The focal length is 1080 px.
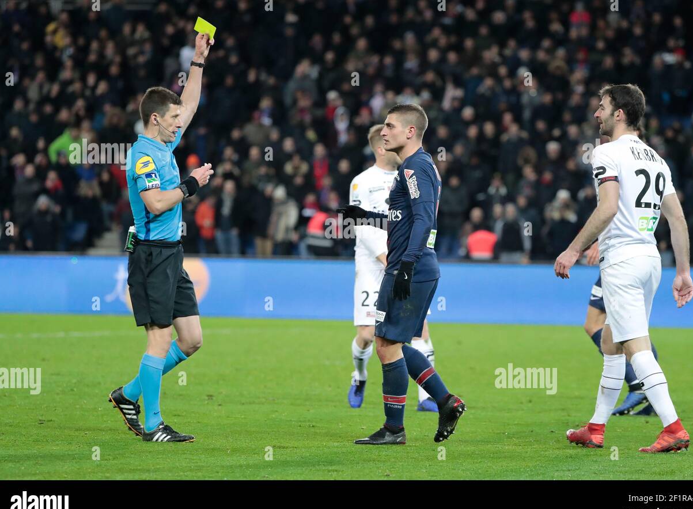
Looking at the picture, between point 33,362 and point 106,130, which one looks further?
point 106,130

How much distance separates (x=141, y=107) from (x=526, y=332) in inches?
429

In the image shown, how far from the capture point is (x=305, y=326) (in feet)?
59.9

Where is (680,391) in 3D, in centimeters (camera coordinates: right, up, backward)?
(356, -146, -1150)

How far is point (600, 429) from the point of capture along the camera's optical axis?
7.77 m

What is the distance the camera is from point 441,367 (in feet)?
43.5

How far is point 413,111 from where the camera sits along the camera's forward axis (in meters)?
7.79

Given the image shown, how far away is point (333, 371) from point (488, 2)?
15445 millimetres

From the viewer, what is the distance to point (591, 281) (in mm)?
18603

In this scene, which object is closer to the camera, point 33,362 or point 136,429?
point 136,429

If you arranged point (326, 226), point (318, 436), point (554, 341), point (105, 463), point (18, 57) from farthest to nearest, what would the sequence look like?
point (18, 57)
point (326, 226)
point (554, 341)
point (318, 436)
point (105, 463)

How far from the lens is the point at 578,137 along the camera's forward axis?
2199 centimetres

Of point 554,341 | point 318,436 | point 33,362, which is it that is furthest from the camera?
point 554,341

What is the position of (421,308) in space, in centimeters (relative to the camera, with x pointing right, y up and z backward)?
(53, -38, -762)

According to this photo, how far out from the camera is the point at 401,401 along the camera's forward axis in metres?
7.69

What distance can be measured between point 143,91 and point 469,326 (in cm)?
1032

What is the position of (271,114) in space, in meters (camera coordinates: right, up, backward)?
(-1.68, 3.11, -24.05)

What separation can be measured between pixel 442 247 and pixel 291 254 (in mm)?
3025

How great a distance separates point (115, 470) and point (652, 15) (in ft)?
70.7

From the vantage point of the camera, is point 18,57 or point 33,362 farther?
point 18,57

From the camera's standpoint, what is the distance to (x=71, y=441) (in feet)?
25.2

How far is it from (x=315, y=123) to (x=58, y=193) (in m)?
5.72
